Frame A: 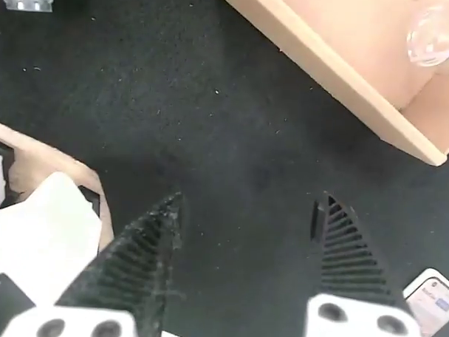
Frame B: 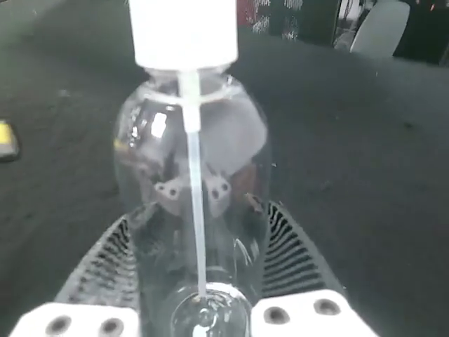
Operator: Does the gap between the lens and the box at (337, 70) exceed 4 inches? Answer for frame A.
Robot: yes
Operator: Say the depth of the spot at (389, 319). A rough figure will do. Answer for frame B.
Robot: approximately 7 inches
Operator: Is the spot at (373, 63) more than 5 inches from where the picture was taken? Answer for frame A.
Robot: yes
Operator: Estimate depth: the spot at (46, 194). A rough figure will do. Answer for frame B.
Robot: approximately 10 inches
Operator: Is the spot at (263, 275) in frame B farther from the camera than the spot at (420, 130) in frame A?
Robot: no
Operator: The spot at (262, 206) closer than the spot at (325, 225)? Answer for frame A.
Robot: no
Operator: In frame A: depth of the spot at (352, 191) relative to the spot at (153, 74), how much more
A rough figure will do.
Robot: approximately 2 inches
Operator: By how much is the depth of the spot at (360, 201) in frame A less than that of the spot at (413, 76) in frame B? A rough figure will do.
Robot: 3 inches
